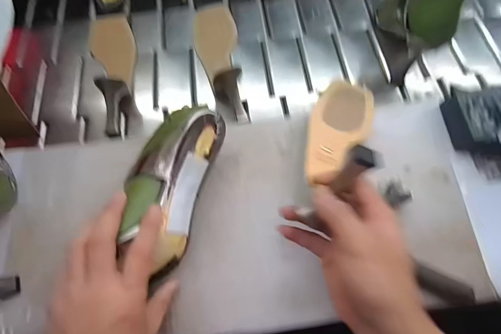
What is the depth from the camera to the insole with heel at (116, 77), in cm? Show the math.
Edges: (105, 16), (121, 136)
Actual size parallel to the image plane ≈ 20.0 cm
Apparent size = √((121 - 105)² + (136 - 16)²) = 121 px
Focal length ≈ 310 px
Depth = focal length · actual size / apparent size = 310 · 20.0 / 121 = 51.2 cm
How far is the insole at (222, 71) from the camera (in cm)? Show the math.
Edges: (215, 4), (229, 121)
Actual size parallel to the image plane ≈ 19.6 cm
Apparent size = √((229 - 215)² + (121 - 4)²) = 118 px
Depth = focal length · actual size / apparent size = 310 · 19.6 / 118 = 51.5 cm
